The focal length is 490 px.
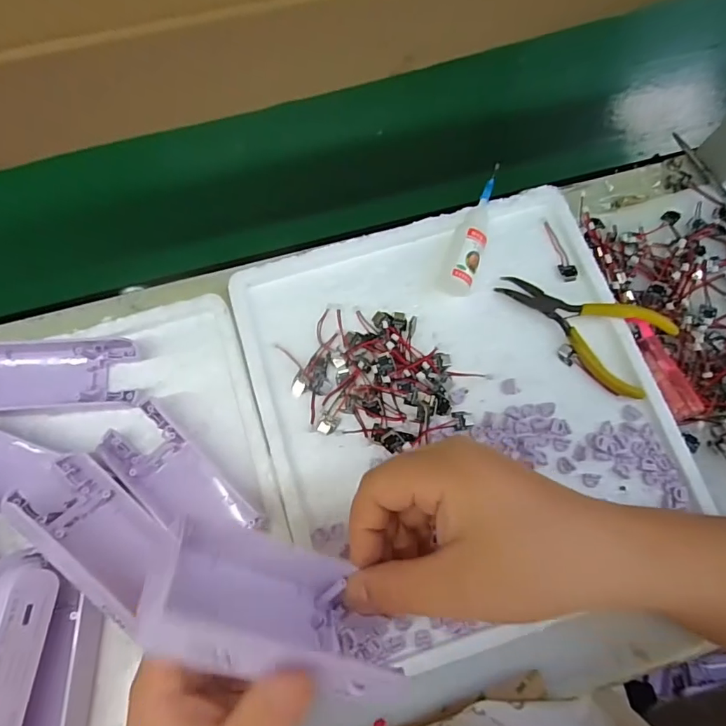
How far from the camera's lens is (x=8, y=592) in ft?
0.817

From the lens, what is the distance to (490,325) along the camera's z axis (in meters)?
0.340

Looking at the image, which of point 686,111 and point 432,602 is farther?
point 686,111

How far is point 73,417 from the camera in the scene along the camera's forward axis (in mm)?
319

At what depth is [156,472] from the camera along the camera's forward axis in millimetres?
309

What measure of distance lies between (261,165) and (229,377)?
188 millimetres

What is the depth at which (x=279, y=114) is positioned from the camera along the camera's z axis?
1.270ft

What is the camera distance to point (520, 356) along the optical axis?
1.102 ft

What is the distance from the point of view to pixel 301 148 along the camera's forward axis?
399 millimetres

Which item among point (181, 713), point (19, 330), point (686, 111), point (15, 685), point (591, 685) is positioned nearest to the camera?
point (181, 713)

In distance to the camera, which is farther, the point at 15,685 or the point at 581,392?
the point at 581,392

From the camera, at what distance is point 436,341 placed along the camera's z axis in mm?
339

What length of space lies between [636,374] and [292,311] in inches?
9.34

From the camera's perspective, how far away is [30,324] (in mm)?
358

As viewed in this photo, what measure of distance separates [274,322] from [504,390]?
0.164m

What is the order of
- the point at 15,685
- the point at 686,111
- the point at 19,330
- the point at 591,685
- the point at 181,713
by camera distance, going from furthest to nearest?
the point at 686,111 > the point at 19,330 > the point at 591,685 > the point at 15,685 > the point at 181,713

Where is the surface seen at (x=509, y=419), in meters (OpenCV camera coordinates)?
(0.096, 0.037, 0.320)

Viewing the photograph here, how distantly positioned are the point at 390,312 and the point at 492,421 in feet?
0.331

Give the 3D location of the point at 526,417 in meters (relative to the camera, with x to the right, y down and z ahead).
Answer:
(0.108, 0.036, 0.321)

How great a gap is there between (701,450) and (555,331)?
0.424 ft

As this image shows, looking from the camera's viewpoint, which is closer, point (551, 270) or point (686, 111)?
point (551, 270)

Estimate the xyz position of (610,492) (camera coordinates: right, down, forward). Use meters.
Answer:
(0.158, 0.083, 0.311)

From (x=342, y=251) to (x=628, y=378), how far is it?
21.6 centimetres
